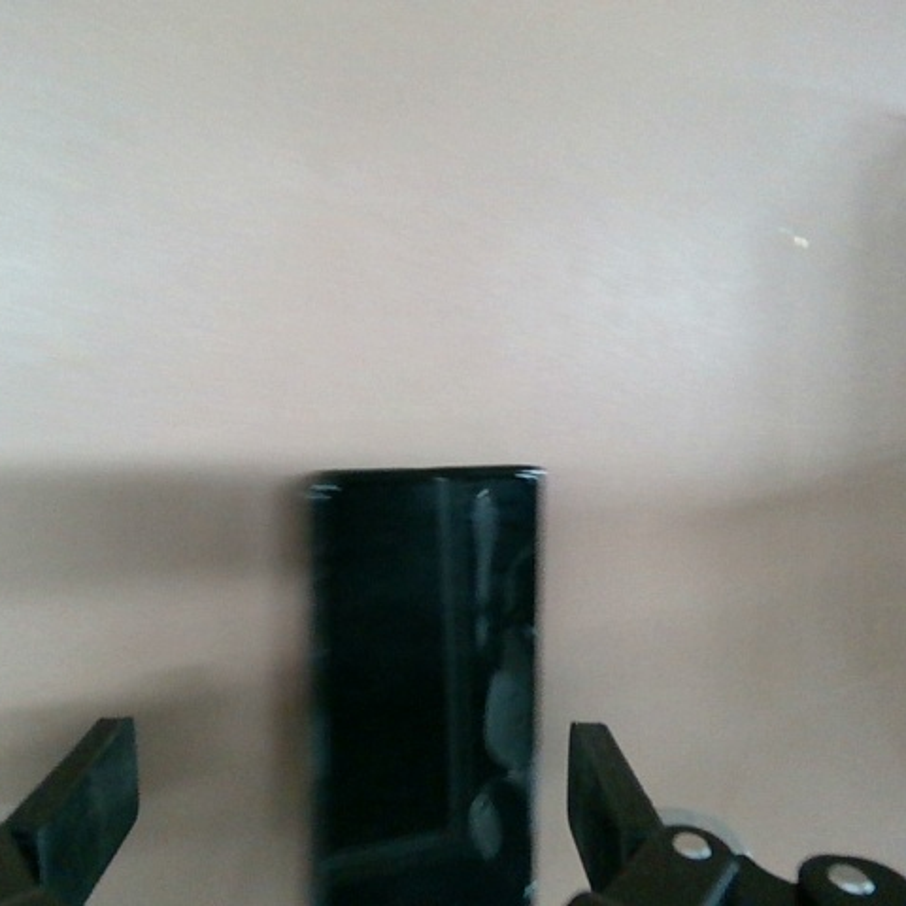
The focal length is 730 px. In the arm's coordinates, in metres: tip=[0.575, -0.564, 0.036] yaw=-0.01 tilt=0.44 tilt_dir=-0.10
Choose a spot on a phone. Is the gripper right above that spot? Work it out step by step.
Phone: at (423, 680)
Spot straight below the gripper: (317, 692)
Gap right in the picture ≈ 0.029 m
Gap up in the picture ≈ -0.001 m
Picture right, in the arm's axes = (cos(yaw), sin(yaw)) = (cos(-0.01), sin(-0.01)) = (1.000, -0.010)
Picture up, in the arm's axes = (-sin(yaw), cos(yaw)) = (0.010, 1.000)
Move = gap right * picture right + gap up * picture up = 0.029 * (1.000, -0.010) + (-0.001) * (0.010, 1.000) = (0.029, -0.001) m
Goal = tip + move = (0.575, -0.564) + (0.029, -0.001) = (0.604, -0.565) m
Distance to move = sqrt(0.029^2 + (-0.001)^2) = 0.029 m
Lined up (within 0.02 m)? 0.029 >= 0.02, so no
